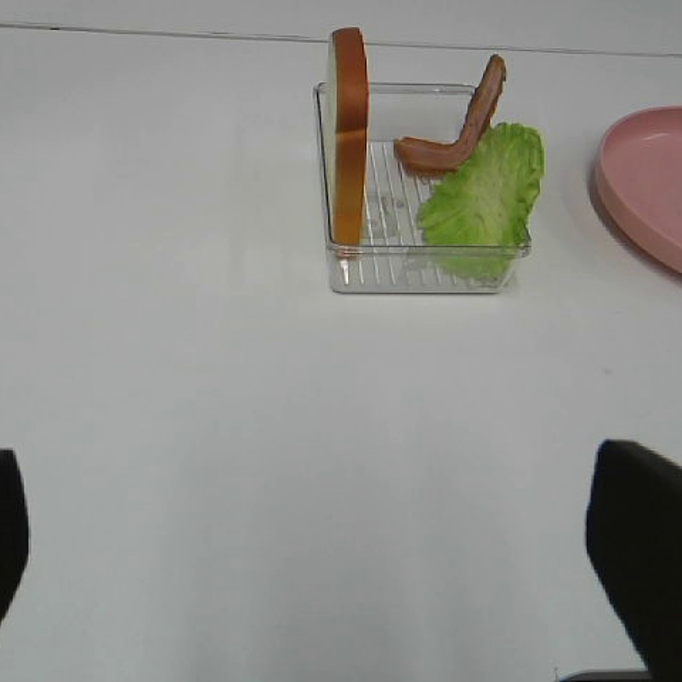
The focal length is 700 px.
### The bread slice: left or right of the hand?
Right.

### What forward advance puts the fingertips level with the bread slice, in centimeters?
34.3cm.

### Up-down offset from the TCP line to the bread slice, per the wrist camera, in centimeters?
Up by 4.8cm.

